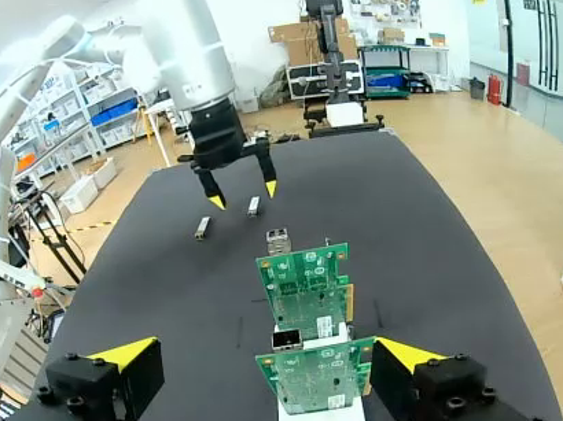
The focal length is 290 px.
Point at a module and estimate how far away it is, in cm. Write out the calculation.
Position in the image: (305, 291)
Endpoints: (270, 301), (351, 286)
Span in pixels = sqrt((351 - 270)^2 + (301 - 286)^2) = 82 px
True span: about 6.6 cm
Depth = focal length * true span / span in pixels = 290 * 6.6 / 82 = 23.3 cm
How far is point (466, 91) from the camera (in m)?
3.34
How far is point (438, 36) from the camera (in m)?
2.96
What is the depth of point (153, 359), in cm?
9.3
